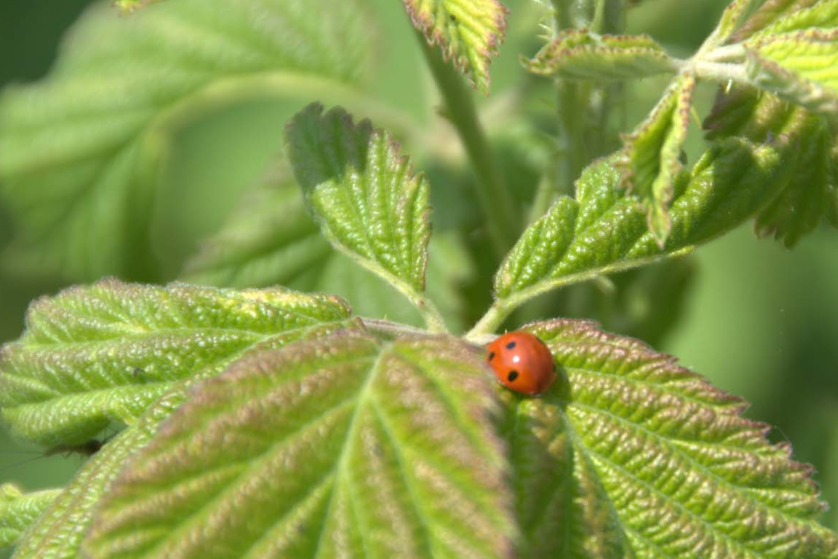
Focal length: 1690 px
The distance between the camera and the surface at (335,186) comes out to 0.158 m.
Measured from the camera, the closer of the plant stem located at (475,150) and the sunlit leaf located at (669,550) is the sunlit leaf.
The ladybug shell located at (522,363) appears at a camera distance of 0.143 m.
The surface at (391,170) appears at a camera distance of 0.156 m.
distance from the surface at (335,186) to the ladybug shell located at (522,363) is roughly 0.029 m
